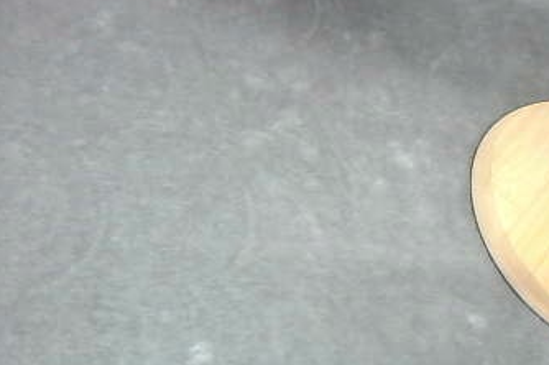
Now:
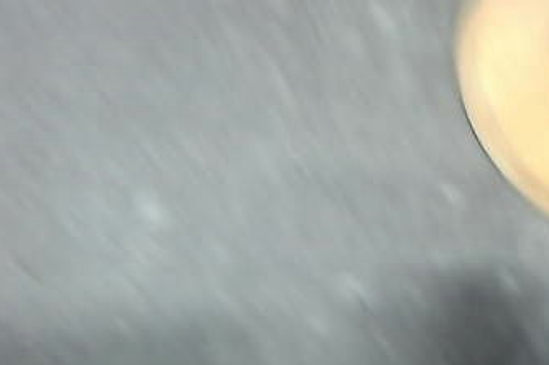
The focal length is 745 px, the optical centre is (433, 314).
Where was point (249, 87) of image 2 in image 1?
[285, 232]
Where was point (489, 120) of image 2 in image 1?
[507, 249]
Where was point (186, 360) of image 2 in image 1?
out of view
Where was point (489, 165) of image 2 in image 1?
[508, 290]
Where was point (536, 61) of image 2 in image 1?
[548, 192]
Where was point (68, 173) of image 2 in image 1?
[122, 322]
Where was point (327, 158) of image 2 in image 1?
[358, 293]
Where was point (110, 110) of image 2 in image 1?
[161, 262]
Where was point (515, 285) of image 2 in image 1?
out of view
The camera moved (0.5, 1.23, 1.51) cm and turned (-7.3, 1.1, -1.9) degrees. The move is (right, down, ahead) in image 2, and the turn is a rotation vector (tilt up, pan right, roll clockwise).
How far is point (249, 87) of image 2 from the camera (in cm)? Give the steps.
Match in image 1: (285, 232)
Lens distortion: small
Without the rotation = (285, 232) rotated by (7.3, -1.1, 1.9) degrees = (271, 128)
Disparity in y = 128 - 87 = 41 px
Pixels from centre = 128 - 314 = -186 px
Depth = (focal length * move down - pixels from centre * move ahead) / disparity = (745 * 1.23 - (-186) * 1.51) / 41 = (916.35 - (-280.86)) / 41 = 1197.21 / 41 = 29.2 cm
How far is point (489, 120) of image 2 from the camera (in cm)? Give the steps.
Match in image 1: (507, 249)
Lens distortion: small
Without the rotation = (507, 249) rotated by (7.3, -1.1, 1.9) degrees = (498, 154)
Disparity in y = 154 - 120 = 34 px
Pixels from centre = 154 - 314 = -160 px
Depth = (focal length * move down - pixels from centre * move ahead) / disparity = (745 * 1.23 - (-160) * 1.51) / 34 = (916.35 - (-241.6)) / 34 = 1157.95 / 34 = 34.1 cm
